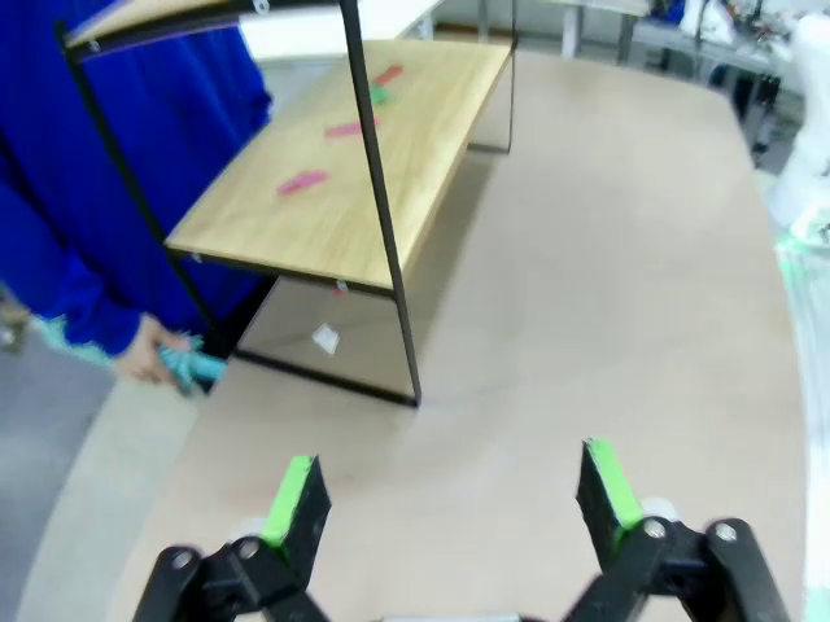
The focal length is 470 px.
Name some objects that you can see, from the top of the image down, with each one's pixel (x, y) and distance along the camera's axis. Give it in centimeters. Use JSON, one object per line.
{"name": "red strip", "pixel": [393, 71], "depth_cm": 47.0}
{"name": "green piece", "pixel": [379, 96], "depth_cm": 43.6}
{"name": "pink strip", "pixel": [354, 127], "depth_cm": 40.3}
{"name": "pink strip", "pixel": [304, 180], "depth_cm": 36.1}
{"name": "white paper piece", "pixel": [324, 336], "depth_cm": 47.0}

